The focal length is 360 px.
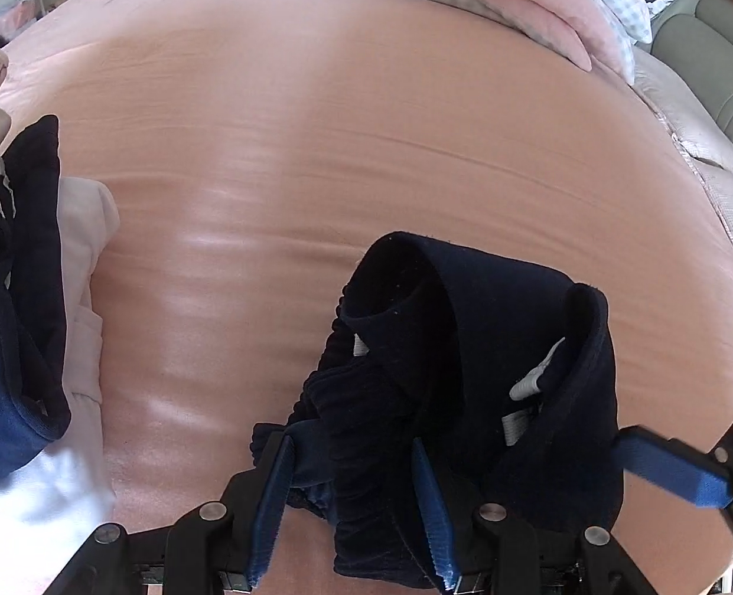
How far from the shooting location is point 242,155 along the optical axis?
24.8cm

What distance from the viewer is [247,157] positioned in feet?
0.812

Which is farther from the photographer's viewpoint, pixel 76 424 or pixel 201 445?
pixel 201 445

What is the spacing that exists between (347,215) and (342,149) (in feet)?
0.225

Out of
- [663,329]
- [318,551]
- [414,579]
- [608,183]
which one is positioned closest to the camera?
[414,579]

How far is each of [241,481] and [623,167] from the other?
50.9cm

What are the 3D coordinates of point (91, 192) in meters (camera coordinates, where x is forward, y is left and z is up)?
(0.161, 0.154, 0.067)

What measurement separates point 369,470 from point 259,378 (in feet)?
0.285

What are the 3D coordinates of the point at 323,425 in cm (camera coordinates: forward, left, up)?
(11.8, 1.4, -4.3)

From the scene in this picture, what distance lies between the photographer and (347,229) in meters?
0.229

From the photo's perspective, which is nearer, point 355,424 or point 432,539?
point 432,539

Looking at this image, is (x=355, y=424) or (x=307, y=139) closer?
(x=355, y=424)

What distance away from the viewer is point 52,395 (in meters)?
0.092

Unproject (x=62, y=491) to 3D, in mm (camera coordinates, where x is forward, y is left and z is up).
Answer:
(101, 133, -78)

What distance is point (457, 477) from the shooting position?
88mm

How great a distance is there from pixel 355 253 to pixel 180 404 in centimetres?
13.1

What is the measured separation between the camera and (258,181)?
23.8 centimetres

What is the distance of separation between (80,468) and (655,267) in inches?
18.35

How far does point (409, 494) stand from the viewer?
10.7cm

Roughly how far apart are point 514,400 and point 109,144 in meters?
0.342

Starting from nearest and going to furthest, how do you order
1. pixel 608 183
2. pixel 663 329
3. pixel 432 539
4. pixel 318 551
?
pixel 432 539, pixel 318 551, pixel 663 329, pixel 608 183

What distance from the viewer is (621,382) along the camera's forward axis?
0.216m

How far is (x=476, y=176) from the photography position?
279 mm
